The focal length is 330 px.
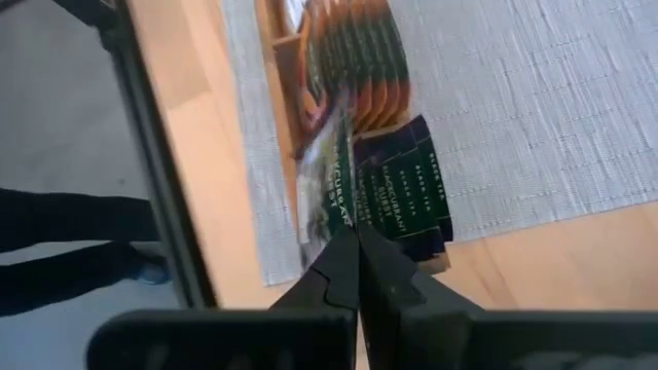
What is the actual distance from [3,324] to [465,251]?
177.1cm

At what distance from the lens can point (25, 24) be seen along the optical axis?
1.476 metres

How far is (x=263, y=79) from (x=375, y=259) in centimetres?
22.2

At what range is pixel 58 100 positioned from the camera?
136.6 cm

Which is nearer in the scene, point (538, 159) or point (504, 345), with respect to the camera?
point (504, 345)

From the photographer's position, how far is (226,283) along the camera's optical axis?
24.4 cm

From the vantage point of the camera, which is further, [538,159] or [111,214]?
[111,214]

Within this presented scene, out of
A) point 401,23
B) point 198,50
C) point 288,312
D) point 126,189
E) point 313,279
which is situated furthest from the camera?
point 126,189

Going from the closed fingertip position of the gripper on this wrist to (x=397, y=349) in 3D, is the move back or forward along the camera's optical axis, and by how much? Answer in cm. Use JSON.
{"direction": "back", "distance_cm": 4.2}

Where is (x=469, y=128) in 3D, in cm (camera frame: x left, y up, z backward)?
(-9.6, 3.9, -22.8)

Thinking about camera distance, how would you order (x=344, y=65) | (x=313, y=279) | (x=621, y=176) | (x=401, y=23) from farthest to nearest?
(x=401, y=23), (x=621, y=176), (x=344, y=65), (x=313, y=279)

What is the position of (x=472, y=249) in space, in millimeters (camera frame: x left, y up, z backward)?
(-93, -42, -215)

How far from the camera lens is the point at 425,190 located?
14.9 centimetres

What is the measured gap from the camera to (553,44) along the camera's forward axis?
8.92 inches

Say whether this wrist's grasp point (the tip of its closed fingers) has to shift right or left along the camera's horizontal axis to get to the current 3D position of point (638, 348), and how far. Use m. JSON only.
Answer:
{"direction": "right", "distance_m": 0.022}

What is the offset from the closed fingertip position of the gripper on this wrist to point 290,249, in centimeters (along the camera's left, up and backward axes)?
(3.9, -2.8, -12.9)

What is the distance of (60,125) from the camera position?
134.0 cm

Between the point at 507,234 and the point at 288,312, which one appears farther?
the point at 507,234

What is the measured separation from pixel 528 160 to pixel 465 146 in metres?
0.041

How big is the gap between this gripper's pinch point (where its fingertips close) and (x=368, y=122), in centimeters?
8.3

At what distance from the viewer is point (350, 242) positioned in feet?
0.281

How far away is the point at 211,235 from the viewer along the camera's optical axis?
25.2 cm

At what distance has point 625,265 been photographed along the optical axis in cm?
19.7

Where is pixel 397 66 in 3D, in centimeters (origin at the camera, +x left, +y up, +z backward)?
(-3.6, 6.3, -17.5)

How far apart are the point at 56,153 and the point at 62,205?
712 millimetres

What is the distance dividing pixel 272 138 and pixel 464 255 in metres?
0.160

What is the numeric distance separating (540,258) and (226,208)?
218mm
